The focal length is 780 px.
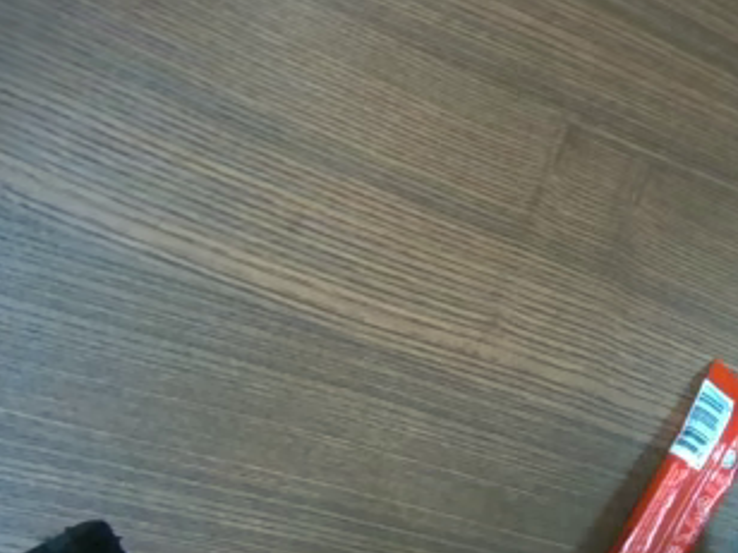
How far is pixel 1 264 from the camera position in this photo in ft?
0.83

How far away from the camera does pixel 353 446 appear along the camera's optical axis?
26.6cm

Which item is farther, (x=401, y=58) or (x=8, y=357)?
(x=401, y=58)

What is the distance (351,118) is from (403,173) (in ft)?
0.08

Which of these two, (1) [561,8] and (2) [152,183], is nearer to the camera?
(2) [152,183]

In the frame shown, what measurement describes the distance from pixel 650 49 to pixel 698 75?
0.91 inches

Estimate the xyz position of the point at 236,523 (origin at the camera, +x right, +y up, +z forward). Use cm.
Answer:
(-4.1, -7.9, 26.0)

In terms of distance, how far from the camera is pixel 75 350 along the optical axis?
25.6 centimetres

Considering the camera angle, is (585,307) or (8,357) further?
(585,307)

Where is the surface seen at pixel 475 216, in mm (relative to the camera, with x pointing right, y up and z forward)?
(39, 21, 277)

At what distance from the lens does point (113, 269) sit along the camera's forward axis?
0.848ft

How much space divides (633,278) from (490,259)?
0.190 feet

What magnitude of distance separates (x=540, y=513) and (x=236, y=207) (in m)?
0.15

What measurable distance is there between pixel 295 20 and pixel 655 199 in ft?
0.48

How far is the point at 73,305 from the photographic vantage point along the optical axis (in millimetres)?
256

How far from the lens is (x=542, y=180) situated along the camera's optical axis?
281 millimetres

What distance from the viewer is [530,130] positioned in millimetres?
281

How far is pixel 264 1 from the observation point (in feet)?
0.88

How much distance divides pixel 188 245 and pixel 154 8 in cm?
7.6

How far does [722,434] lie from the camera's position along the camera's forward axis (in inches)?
11.14

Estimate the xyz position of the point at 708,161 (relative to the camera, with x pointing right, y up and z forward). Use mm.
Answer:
(135, 46, 292)
